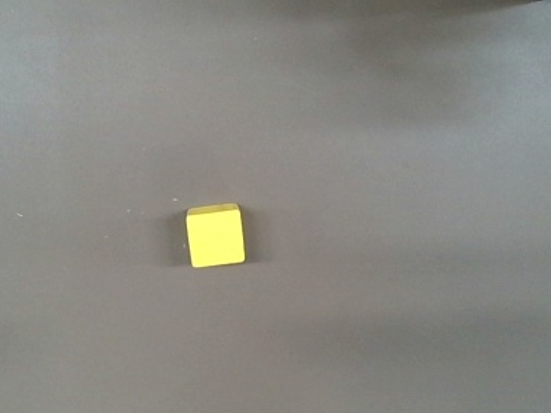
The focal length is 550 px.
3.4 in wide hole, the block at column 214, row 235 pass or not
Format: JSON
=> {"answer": true}
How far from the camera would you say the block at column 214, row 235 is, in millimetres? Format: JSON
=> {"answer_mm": 478}
